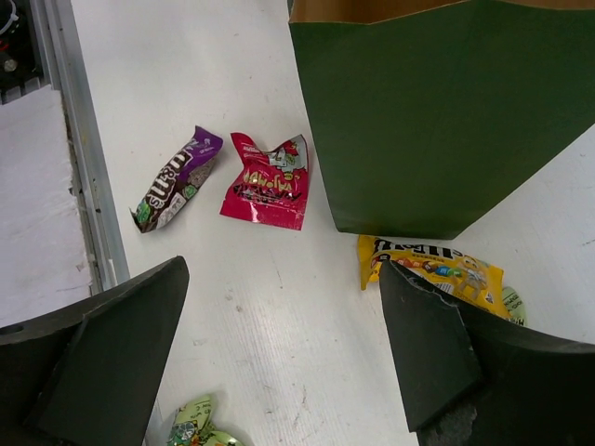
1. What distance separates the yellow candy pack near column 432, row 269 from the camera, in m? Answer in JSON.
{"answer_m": 0.30}
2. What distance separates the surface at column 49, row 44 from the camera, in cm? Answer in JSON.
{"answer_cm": 50}
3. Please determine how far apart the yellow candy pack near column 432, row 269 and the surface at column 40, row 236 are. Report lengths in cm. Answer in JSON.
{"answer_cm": 43}
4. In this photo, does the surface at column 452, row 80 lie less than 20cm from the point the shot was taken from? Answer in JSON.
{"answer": true}
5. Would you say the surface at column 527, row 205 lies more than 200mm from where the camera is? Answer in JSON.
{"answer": true}
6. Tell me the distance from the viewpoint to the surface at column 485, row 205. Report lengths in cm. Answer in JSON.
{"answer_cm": 24}
